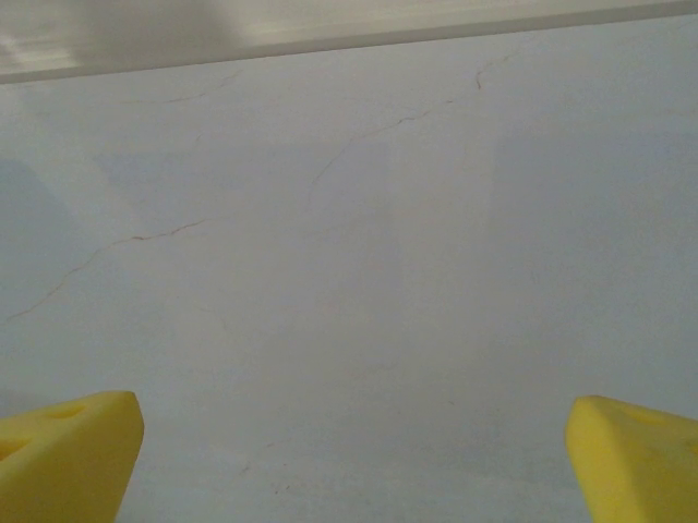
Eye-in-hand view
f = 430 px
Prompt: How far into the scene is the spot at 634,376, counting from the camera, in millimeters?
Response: 161 millimeters

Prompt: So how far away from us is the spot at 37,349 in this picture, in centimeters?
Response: 22.0 centimeters

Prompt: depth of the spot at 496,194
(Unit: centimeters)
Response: 23.4 centimeters

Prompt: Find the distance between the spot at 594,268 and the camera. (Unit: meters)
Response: 0.193 meters

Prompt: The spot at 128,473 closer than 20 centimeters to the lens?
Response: Yes

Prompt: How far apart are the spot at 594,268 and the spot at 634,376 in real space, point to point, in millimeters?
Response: 52 millimeters

